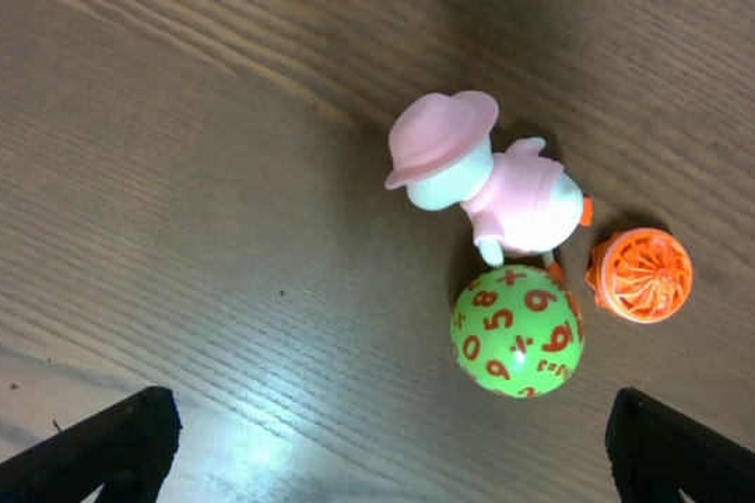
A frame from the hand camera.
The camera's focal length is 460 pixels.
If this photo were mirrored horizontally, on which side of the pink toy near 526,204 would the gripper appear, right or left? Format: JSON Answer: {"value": "right"}
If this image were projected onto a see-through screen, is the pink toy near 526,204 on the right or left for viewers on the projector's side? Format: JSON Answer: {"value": "right"}
